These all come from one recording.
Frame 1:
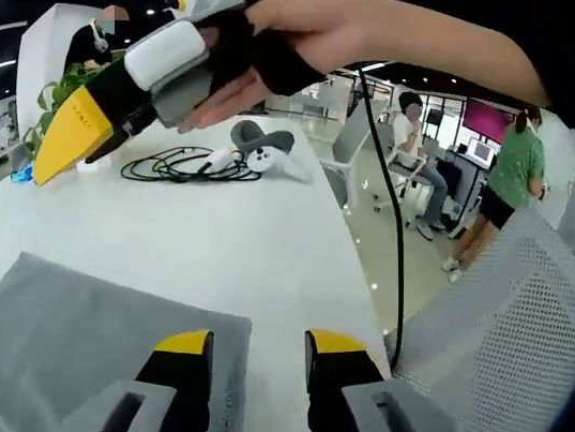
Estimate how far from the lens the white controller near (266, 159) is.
44.4 cm
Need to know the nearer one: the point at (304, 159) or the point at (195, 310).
The point at (195, 310)
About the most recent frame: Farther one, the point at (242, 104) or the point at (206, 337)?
The point at (242, 104)
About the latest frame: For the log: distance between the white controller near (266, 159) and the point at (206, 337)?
39.0 cm
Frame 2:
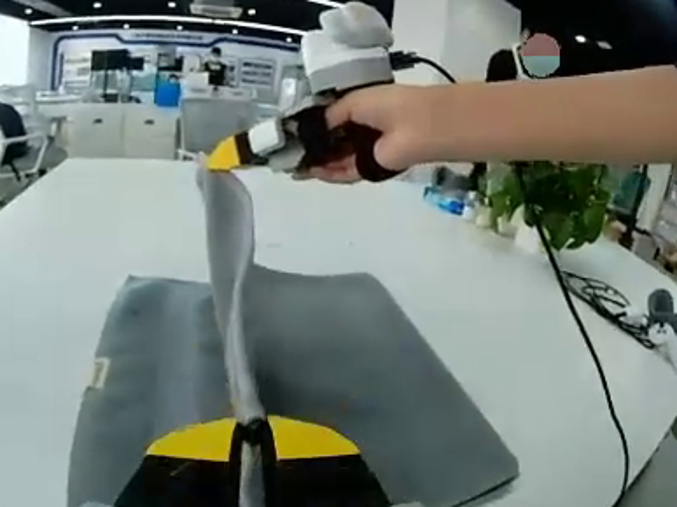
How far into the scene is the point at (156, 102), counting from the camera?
299.7 cm
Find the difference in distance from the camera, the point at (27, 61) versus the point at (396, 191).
290.3 cm
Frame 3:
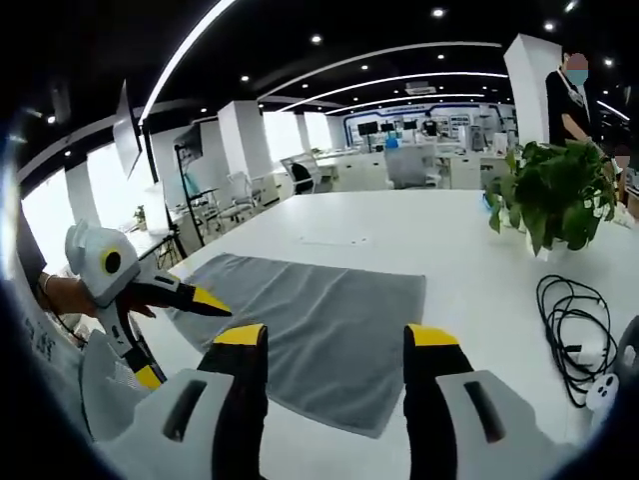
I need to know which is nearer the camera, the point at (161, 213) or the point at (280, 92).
The point at (161, 213)
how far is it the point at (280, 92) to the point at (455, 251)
562.2 cm
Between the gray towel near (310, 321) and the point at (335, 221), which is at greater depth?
The point at (335, 221)
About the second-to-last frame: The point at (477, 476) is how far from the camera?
25.8 cm
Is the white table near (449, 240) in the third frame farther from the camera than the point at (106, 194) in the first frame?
Yep
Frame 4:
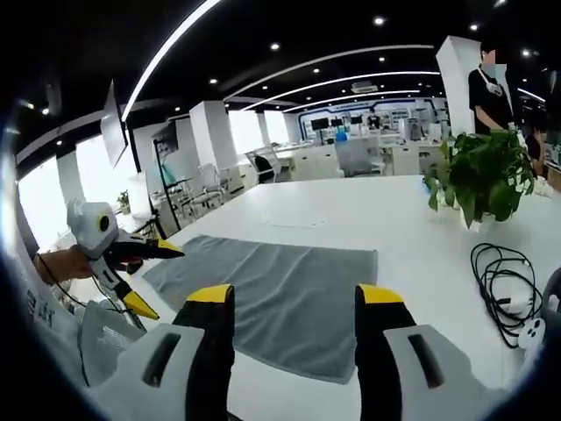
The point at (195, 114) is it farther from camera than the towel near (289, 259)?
Yep
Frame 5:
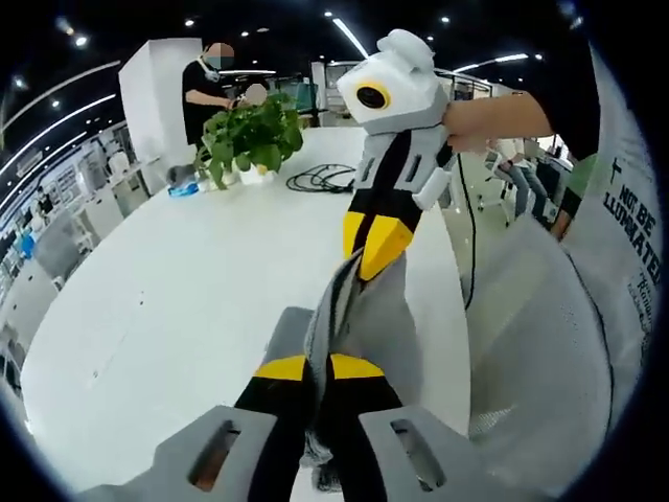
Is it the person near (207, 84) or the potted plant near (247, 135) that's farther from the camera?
The person
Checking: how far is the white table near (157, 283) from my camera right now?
37.3 cm
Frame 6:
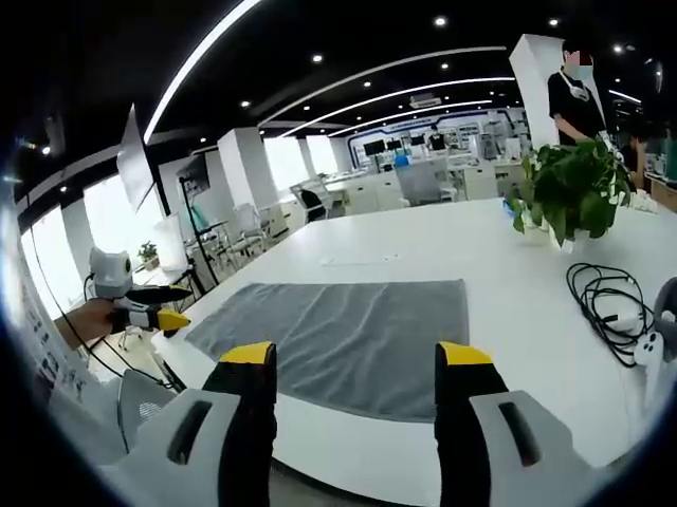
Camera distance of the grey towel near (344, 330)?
42.5 cm
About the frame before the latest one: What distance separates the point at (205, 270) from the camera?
39.9 cm
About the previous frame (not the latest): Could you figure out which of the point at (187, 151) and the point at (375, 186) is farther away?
The point at (187, 151)
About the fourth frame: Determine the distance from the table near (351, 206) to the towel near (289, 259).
37.1 cm
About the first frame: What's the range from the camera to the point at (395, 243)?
186.1 cm
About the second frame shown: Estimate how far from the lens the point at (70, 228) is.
49.0 cm
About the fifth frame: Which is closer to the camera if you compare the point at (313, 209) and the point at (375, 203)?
The point at (375, 203)
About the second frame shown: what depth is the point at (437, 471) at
26.0 cm
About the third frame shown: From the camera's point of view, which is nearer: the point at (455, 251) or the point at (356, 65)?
The point at (455, 251)
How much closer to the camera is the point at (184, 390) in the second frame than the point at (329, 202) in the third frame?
81.0 cm
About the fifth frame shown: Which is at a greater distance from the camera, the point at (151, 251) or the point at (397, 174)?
The point at (151, 251)
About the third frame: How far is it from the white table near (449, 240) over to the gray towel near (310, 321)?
42.7 cm
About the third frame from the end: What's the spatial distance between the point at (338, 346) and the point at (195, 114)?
537.1 cm
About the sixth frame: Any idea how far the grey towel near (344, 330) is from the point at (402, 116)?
639.4 cm
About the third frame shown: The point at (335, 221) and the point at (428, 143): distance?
212.1 cm
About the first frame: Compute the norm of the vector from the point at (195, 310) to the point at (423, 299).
162.4 cm
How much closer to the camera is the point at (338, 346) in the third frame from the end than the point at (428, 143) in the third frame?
199.7 cm
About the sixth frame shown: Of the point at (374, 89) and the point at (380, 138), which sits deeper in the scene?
The point at (380, 138)
